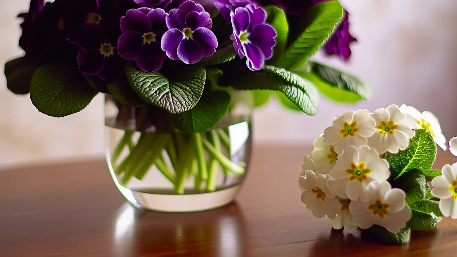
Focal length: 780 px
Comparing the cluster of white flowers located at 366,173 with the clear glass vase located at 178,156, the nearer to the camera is the cluster of white flowers.
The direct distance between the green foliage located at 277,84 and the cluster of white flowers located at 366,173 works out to 3.2 inches.
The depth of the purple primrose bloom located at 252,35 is 19.4 inches.
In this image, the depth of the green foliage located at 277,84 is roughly 19.0 inches.
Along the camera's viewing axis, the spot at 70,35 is 19.3 inches out.
